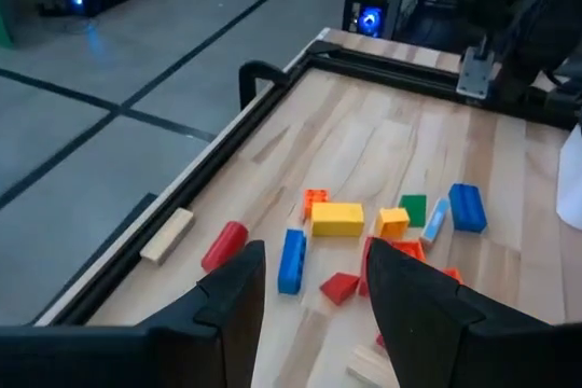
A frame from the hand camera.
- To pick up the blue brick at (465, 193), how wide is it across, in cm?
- 3.6 centimeters
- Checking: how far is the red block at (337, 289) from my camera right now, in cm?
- 37.0 centimeters
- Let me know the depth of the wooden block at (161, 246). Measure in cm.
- 40.4 centimeters
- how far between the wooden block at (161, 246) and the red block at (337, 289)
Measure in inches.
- 8.1 inches
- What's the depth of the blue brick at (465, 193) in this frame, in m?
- 0.454 meters
